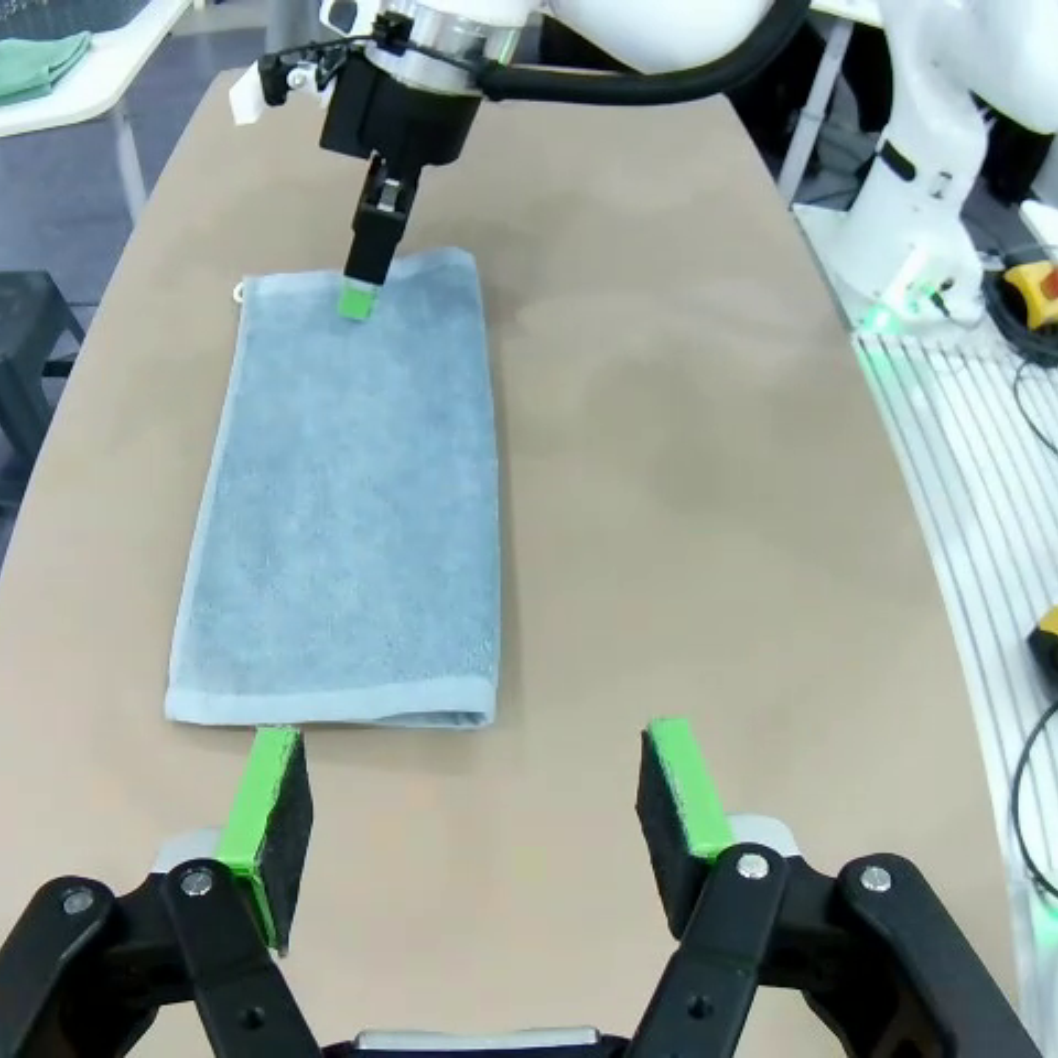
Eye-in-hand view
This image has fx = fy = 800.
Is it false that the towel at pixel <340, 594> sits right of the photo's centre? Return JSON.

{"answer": "yes"}

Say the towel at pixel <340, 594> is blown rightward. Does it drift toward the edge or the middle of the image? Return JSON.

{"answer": "the middle"}

